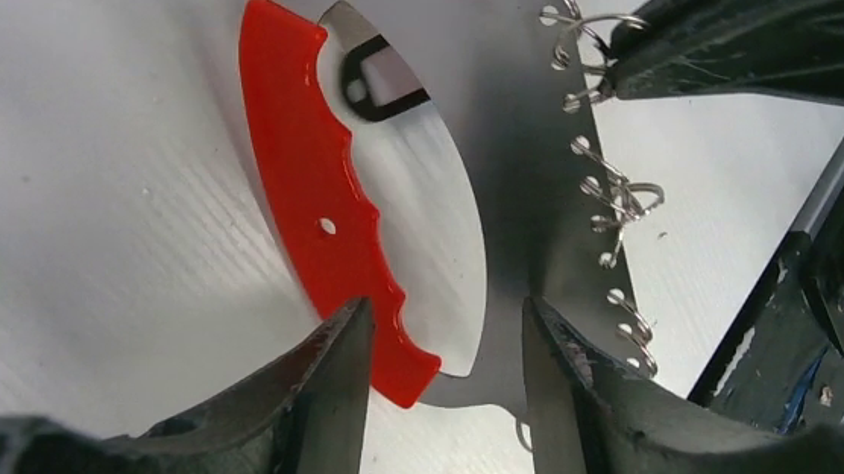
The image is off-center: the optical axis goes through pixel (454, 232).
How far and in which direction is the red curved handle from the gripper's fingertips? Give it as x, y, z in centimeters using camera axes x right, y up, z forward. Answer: (-3.1, 2.4, 0.6)
